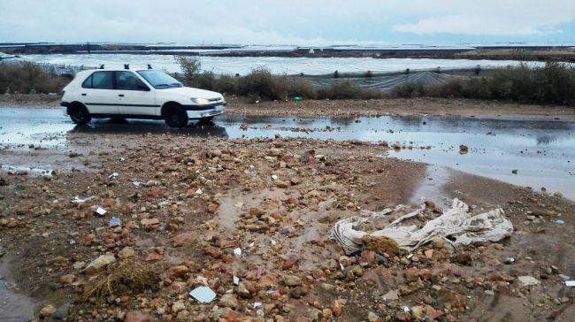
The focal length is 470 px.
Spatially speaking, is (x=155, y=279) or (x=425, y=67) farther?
(x=425, y=67)

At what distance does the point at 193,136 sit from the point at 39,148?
3.26 metres

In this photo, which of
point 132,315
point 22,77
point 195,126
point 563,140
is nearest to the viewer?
point 132,315

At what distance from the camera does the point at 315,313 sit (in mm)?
3873

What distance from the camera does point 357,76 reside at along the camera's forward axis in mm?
21203

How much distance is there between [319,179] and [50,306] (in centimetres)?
417

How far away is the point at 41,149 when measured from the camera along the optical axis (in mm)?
9586

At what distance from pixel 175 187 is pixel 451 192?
403 cm

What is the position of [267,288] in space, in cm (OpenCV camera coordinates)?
(-18, 116, 425)

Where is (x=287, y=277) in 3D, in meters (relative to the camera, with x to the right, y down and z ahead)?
(0.00, 1.09, 4.38)

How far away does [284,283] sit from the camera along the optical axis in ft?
14.2

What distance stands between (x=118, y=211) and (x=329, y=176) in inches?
126

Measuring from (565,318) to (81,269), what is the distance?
4.36 metres

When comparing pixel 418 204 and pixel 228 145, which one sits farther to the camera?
pixel 228 145

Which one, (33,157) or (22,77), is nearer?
(33,157)

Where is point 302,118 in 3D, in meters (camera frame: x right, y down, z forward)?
(0.47, -1.31, 14.34)

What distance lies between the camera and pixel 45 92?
22.9 m

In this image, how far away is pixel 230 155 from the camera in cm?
835

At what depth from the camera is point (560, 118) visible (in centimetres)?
1362

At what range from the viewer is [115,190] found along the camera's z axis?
6645 millimetres

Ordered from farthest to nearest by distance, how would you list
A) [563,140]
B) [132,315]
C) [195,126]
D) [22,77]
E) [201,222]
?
[22,77], [195,126], [563,140], [201,222], [132,315]

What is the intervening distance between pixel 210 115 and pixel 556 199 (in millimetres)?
8718

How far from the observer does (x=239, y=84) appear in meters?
19.5
